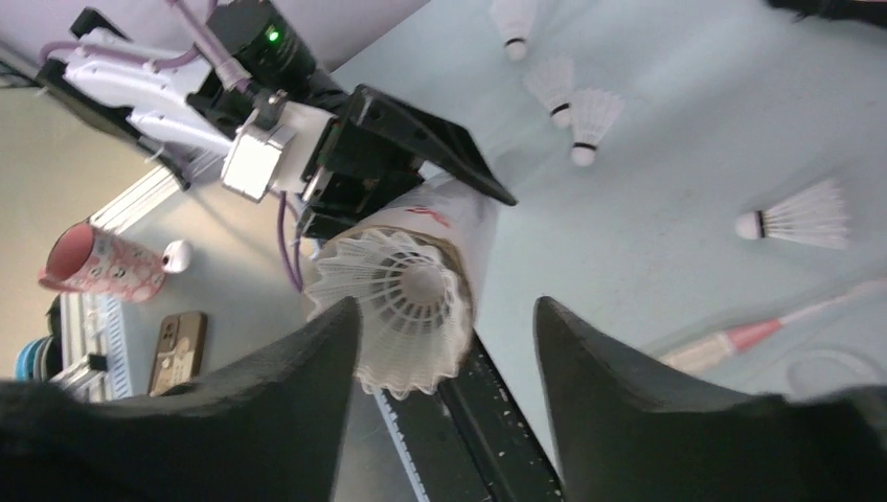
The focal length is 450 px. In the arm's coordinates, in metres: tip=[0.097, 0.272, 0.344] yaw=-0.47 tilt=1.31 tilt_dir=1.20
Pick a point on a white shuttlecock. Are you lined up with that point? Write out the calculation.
White shuttlecock: at (804, 220)
Spot straight below the gripper: (460, 317)
Gap right in the picture ≈ 0.222 m
Gap up in the picture ≈ 0.136 m
Picture right, in the arm's axes = (cos(yaw), sin(yaw)) = (cos(-0.47), sin(-0.47)) = (0.892, -0.453)
Picture up, in the arm's axes = (-sin(yaw), cos(yaw)) = (0.453, 0.892)
Move = gap right × picture right + gap up × picture up = 0.222 × (0.892, -0.453) + 0.136 × (0.453, 0.892) = (0.260, 0.021) m
New position = tip + move = (0.097, 0.272) + (0.260, 0.021) = (0.357, 0.293) m
Length of the move = √(0.260² + 0.021²) = 0.261 m
Lined up (within 0.02 m)? 0.261 ≥ 0.02, so no
